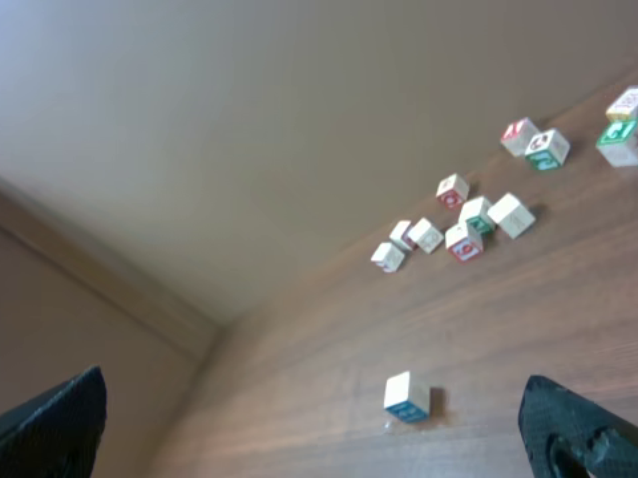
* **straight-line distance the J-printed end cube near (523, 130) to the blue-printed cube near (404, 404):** 35.7 cm
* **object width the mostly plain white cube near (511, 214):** 3.9 cm
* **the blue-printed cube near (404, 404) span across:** 4.1 cm
